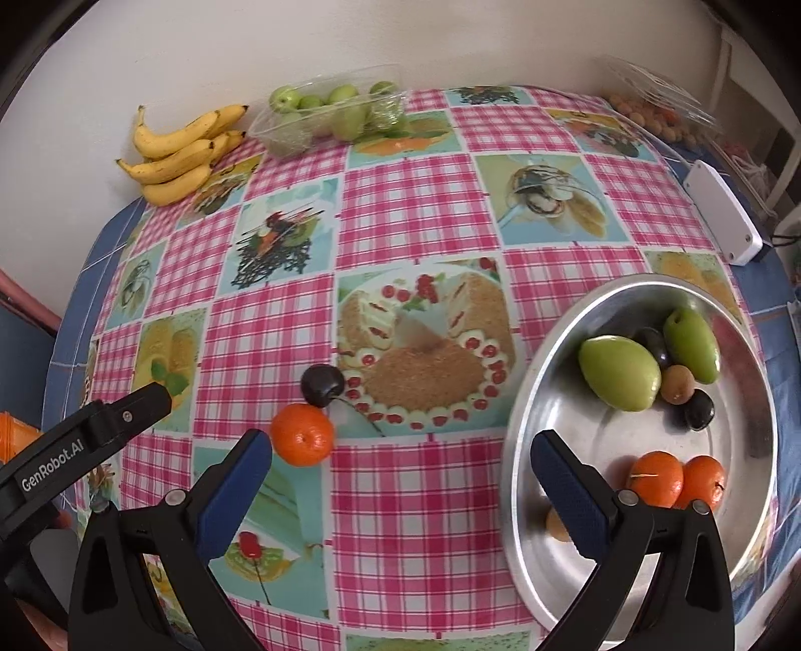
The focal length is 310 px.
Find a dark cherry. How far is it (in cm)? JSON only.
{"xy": [321, 380], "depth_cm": 17.1}
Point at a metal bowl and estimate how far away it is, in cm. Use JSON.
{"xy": [554, 398], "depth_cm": 15.4}
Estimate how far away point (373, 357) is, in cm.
19.1
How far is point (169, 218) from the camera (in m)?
0.323
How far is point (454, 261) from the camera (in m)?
0.204
